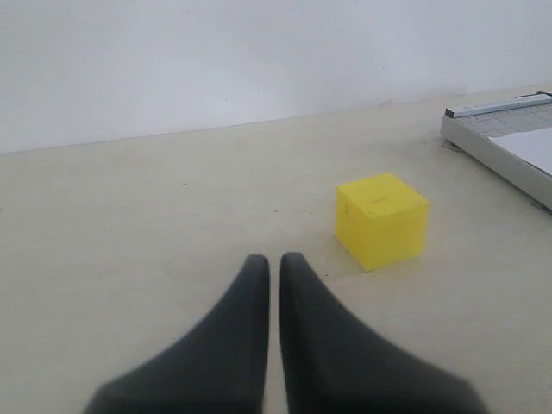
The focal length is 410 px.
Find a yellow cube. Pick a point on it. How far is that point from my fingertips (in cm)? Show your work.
Where the fingertips would meet: pixel (268, 285), depth ~ 12.1 cm
Yellow cube: pixel (380, 213), depth ~ 36.2 cm
Forward = object depth - fingertip depth = 36.2 - 12.1 = 24.1 cm
Right of the fingertips ~ 9.7 cm
Down from the fingertips ~ -0.6 cm
Distance = sqrt(forward**2 + right**2 + down**2) = sqrt(24.1**2 + 9.7**2 + (-0.6)**2) = 26.0 cm
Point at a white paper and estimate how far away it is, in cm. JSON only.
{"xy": [531, 146], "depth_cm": 50.2}
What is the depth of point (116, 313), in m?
0.351
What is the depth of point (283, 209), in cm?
46.9
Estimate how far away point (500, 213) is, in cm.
45.4
